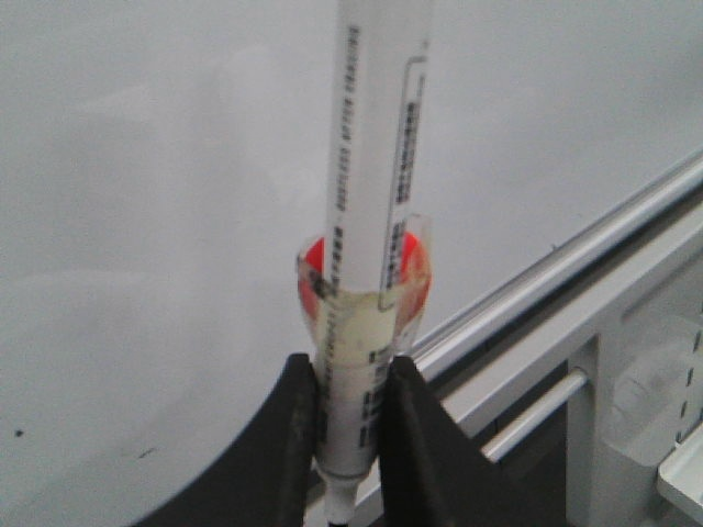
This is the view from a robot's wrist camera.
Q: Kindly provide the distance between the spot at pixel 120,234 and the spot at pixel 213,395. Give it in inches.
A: Roughly 2.5 inches.
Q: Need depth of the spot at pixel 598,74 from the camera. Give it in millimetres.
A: Roughly 222 millimetres.
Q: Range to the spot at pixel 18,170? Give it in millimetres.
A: Roughly 122 millimetres.
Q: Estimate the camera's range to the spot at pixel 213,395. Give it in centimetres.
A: Roughly 17.5 centimetres.
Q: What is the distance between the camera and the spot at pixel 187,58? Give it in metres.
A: Roughly 0.133 metres.
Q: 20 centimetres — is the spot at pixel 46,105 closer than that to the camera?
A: Yes.
